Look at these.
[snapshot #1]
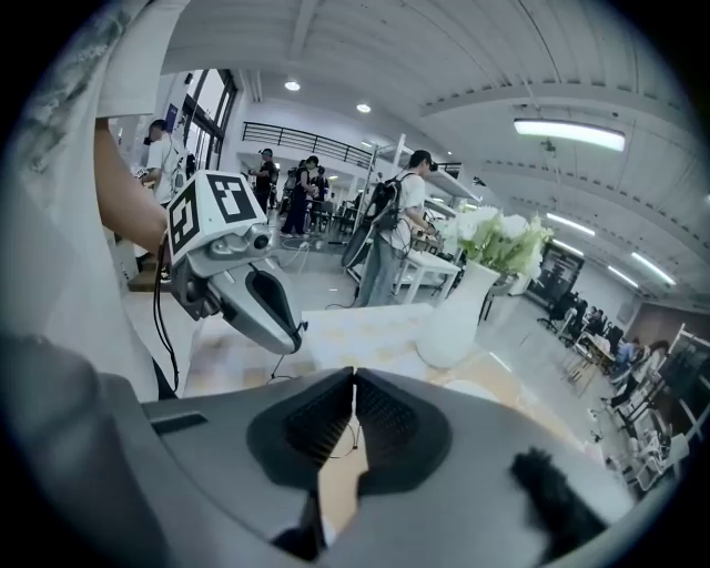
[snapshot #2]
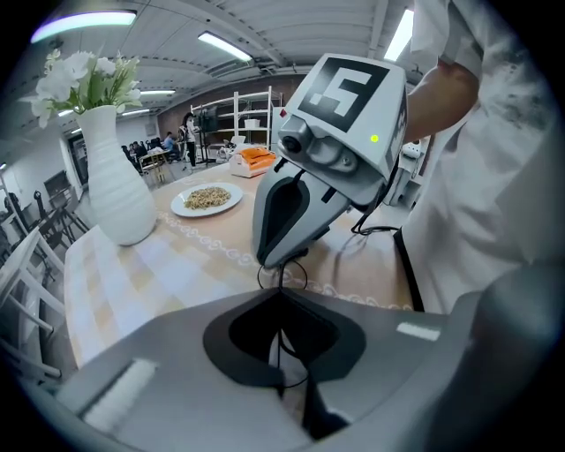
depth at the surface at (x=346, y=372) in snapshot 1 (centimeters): 10.5
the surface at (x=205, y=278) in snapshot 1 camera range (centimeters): 11.3
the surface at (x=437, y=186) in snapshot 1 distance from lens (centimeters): 261.3
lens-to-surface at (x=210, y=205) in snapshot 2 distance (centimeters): 24.3
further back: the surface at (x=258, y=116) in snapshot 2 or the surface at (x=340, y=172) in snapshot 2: surface at (x=258, y=116) in snapshot 2
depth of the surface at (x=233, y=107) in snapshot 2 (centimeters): 293.7
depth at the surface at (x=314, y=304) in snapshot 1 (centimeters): 184.6
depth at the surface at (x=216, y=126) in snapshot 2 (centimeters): 304.2
